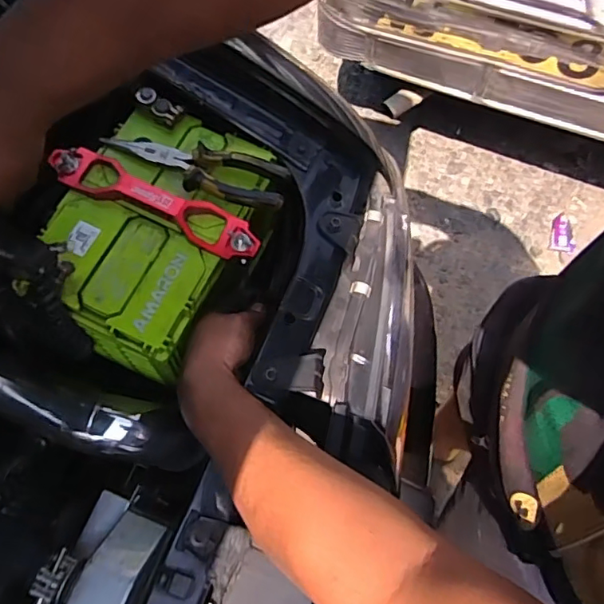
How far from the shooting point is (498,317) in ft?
1.90

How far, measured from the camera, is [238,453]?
431mm

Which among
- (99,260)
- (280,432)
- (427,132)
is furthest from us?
(427,132)

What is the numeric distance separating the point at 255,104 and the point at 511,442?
1.357 ft

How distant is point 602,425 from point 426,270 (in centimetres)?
129.7

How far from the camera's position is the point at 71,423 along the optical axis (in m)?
0.54

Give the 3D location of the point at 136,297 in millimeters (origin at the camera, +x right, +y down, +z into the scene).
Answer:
(-156, -5, 510)

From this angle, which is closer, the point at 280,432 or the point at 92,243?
the point at 280,432

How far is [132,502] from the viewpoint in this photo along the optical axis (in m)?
0.53

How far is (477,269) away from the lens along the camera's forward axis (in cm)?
159.0

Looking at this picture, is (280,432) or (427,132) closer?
(280,432)

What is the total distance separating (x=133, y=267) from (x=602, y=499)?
0.42m

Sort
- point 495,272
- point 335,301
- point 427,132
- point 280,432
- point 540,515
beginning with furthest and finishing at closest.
point 427,132 > point 495,272 > point 335,301 > point 280,432 > point 540,515

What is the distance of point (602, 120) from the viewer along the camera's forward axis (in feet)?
4.12

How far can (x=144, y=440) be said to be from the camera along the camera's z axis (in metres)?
0.55

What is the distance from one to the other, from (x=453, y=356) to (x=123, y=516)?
112.3cm

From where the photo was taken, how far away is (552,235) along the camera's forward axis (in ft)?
5.38

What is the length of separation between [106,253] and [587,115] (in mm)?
1185

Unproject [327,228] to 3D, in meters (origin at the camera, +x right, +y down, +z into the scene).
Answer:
(0.027, -0.077, 0.568)

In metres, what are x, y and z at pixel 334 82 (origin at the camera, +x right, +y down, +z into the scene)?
(0.108, -0.723, 1.779)

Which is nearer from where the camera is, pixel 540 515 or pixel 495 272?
pixel 540 515

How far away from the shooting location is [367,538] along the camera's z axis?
33.9cm

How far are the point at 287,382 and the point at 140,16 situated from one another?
1.074 feet
